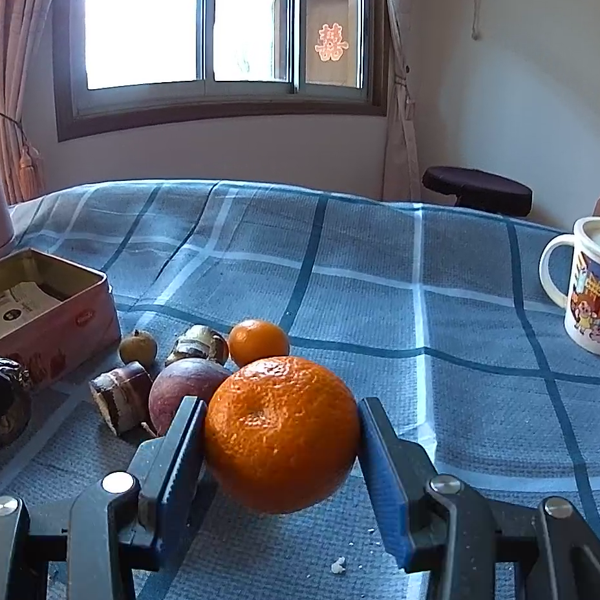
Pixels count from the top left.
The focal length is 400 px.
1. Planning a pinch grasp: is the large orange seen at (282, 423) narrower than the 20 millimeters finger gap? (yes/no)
no
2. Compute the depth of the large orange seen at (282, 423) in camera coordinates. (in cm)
9.7
